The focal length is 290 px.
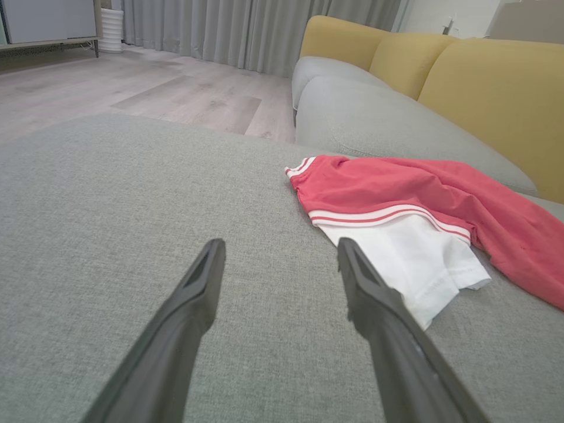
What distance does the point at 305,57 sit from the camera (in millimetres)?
2477

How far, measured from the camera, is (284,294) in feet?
0.63

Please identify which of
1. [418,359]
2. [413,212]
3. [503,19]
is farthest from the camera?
[503,19]

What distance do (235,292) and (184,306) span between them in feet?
0.38

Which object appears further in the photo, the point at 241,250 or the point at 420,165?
the point at 420,165

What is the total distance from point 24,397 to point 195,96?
7.113ft

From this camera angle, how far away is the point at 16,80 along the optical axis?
5.263 feet

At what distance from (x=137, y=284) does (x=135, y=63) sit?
304.8 centimetres

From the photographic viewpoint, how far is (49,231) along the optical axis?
0.654 ft

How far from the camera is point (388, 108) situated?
0.94m

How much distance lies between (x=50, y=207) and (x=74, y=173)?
0.06 metres

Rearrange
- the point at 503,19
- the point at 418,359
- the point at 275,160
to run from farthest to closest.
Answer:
the point at 503,19 > the point at 275,160 > the point at 418,359

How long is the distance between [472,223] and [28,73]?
2.50 meters

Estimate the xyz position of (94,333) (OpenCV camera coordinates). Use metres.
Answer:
(-0.103, 0.067, 0.150)

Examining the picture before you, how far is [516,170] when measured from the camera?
72.8 cm

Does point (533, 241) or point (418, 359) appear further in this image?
point (533, 241)

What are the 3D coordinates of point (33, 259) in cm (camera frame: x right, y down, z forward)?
(-16.2, 3.1, 17.8)

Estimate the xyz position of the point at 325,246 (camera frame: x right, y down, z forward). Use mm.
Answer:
(36, 29, 237)

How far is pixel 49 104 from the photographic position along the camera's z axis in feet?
4.58

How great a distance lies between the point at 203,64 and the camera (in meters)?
3.23

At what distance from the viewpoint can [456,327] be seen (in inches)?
7.68

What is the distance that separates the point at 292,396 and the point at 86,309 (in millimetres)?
126

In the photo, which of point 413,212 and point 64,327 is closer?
point 64,327
